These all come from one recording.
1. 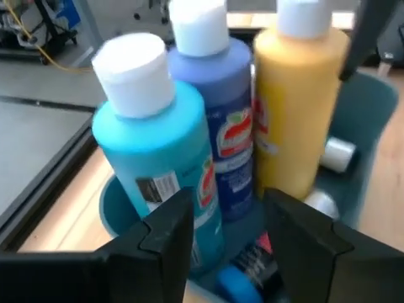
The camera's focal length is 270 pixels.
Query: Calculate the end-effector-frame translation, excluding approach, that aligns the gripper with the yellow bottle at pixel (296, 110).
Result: About 4.1 centimetres right and 2.6 centimetres up.
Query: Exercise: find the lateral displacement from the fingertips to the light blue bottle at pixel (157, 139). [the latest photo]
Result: Looks like 2.9 centimetres left.
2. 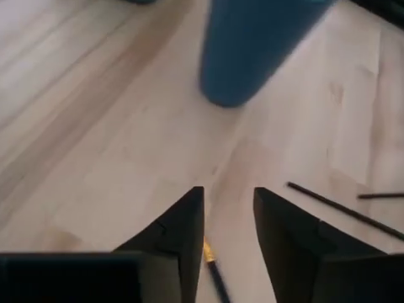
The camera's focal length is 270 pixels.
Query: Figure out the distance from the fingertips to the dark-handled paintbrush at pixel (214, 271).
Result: Approximately 10.0 centimetres.
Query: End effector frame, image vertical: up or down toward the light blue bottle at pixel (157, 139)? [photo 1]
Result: I'd say up.
